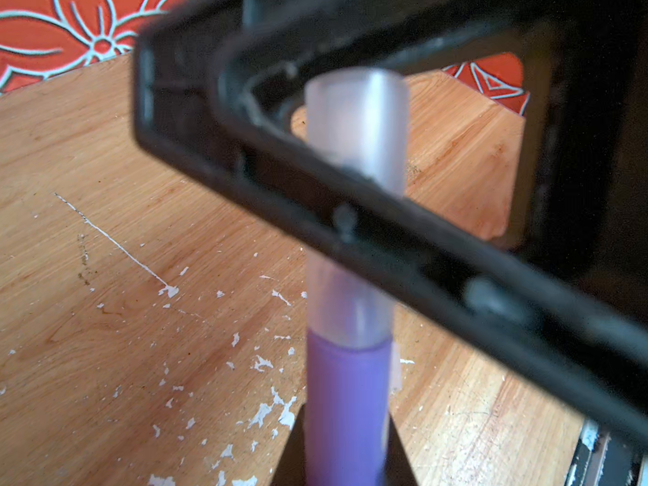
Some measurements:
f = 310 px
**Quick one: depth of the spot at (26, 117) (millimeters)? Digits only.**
395

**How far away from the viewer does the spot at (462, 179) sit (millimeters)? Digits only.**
406

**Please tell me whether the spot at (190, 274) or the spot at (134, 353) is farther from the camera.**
spot at (190, 274)

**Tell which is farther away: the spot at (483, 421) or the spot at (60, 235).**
spot at (60, 235)

